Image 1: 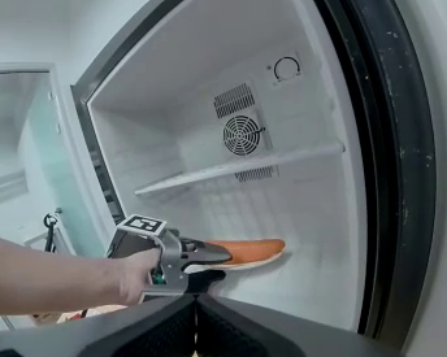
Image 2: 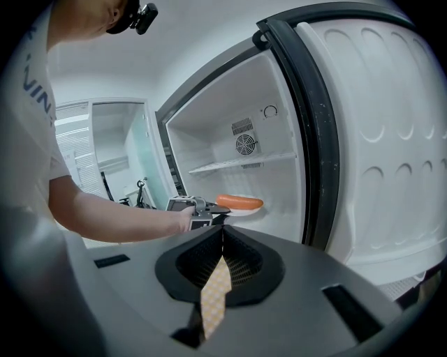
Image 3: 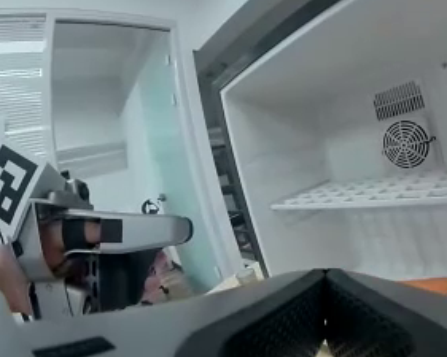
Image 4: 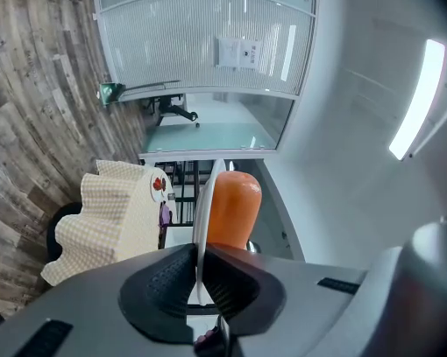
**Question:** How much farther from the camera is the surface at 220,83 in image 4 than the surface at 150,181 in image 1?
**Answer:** 36.6 inches

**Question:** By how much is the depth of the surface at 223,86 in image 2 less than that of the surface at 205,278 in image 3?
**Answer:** 77.9 inches

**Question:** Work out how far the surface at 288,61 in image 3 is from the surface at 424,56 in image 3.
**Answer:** 8.0 inches

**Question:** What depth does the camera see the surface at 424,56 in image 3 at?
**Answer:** 9.1 inches

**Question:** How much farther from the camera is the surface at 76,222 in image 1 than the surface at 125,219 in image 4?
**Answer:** 52.1 inches

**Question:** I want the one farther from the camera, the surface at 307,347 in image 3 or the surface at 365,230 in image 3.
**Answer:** The surface at 365,230 in image 3

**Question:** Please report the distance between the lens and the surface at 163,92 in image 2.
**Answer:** 50.3 inches

